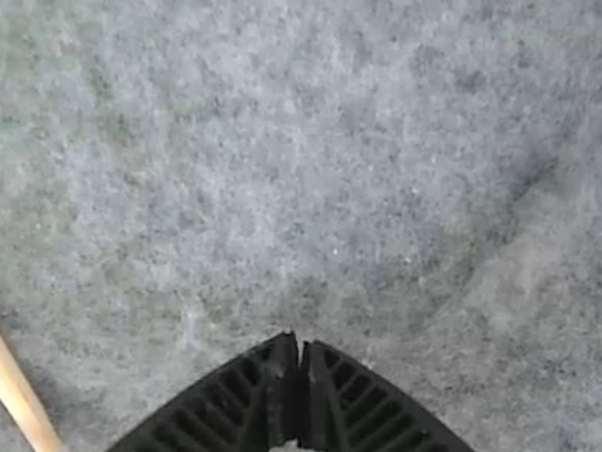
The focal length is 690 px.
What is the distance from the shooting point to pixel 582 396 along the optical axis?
14.2cm

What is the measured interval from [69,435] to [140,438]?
4.3 centimetres

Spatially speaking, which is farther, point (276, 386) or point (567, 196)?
point (567, 196)

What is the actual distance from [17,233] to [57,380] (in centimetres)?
2.8

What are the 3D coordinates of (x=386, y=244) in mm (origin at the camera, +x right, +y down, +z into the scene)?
(17, 4, 137)

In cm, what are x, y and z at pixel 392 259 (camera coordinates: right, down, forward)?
(1.8, 0.7, 13.7)

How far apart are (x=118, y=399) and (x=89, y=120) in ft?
0.172

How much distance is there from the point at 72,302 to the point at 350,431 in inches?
2.39

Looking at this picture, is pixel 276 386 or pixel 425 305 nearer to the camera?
pixel 276 386

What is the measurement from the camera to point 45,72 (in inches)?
5.07

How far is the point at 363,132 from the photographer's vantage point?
135 mm

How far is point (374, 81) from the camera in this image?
134mm

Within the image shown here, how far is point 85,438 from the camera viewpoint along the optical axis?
5.27 inches

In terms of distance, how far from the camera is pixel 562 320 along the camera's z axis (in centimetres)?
14.0

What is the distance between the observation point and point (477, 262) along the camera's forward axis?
0.138 m

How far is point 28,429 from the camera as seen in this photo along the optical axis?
0.128m

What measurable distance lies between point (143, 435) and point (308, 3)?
0.083 meters

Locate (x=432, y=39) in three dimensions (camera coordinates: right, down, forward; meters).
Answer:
(0.026, -0.036, 0.134)

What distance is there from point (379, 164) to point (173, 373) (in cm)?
5.7

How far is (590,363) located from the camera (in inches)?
5.57
